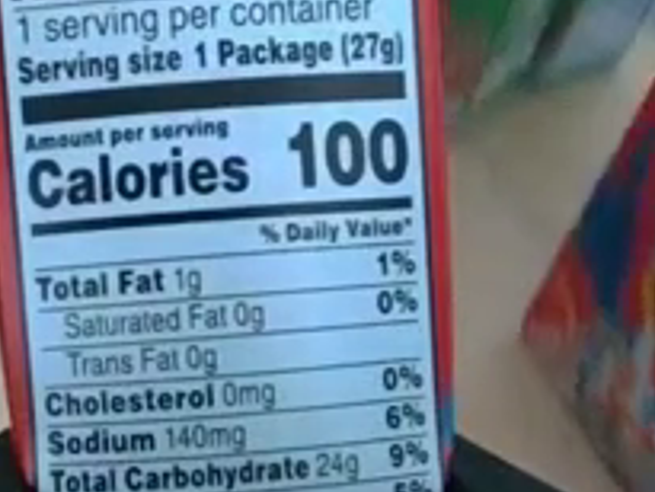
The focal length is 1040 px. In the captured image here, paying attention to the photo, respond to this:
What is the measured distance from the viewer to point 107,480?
8.9 centimetres

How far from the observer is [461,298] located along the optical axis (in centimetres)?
31.4

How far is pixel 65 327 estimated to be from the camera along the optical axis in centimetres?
8.8

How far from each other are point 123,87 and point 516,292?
0.24m

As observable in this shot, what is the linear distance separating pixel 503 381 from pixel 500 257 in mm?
47

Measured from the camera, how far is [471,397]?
29.1 cm

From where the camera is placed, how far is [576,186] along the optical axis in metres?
0.36

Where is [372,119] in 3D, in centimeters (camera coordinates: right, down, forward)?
(0.3, -1.1, 9.4)

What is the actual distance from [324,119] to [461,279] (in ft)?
0.76

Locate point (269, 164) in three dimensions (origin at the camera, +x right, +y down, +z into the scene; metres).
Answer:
(-0.005, -0.007, 0.092)

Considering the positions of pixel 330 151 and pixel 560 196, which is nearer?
pixel 330 151

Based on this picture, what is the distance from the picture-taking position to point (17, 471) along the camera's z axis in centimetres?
8.9

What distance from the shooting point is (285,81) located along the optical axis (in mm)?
92

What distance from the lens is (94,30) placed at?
0.09m

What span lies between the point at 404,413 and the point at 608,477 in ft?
0.66

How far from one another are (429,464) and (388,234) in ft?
0.07

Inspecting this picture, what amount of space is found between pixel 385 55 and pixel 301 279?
2.1cm

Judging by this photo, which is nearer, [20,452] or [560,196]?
[20,452]

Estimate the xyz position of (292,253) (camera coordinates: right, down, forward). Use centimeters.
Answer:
(-0.3, 0.1, 9.3)

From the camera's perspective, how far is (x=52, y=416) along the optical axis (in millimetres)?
89
